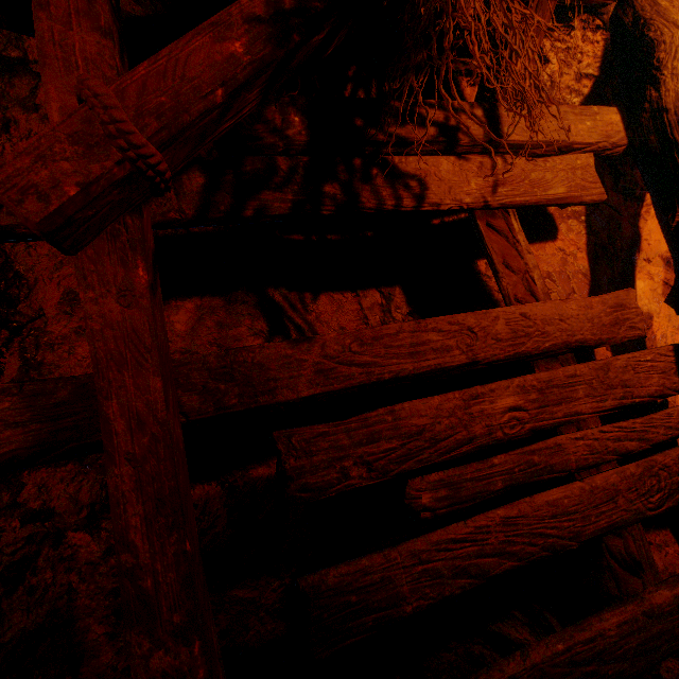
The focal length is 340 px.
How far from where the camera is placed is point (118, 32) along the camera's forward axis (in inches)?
44.2

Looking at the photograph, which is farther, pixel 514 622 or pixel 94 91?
pixel 514 622

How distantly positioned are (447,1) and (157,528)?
1791 mm

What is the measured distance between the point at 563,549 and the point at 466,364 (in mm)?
857

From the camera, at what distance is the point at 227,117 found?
1.01 metres

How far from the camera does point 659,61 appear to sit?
167 cm

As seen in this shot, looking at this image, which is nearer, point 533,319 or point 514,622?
point 533,319

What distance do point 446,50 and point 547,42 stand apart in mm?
1375

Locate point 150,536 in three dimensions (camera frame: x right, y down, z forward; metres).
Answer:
(-0.48, 0.50, 0.86)

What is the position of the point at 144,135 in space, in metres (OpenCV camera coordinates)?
(-0.48, -0.51, 0.85)

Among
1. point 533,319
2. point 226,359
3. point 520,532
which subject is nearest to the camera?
point 226,359

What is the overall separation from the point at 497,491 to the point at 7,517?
1.90 m

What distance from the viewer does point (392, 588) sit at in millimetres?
1191

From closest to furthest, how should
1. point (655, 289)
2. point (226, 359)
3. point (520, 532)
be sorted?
point (226, 359), point (520, 532), point (655, 289)

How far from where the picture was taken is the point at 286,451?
1.17m

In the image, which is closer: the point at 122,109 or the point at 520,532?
the point at 122,109

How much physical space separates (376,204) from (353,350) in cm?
61

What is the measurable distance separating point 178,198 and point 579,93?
2.26m

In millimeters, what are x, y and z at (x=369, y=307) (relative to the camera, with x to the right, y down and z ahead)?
(161, -173, 1812)

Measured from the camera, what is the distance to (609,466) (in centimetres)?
159

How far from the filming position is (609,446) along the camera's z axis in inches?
59.8

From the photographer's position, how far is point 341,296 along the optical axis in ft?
5.86

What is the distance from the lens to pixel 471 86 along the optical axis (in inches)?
78.7
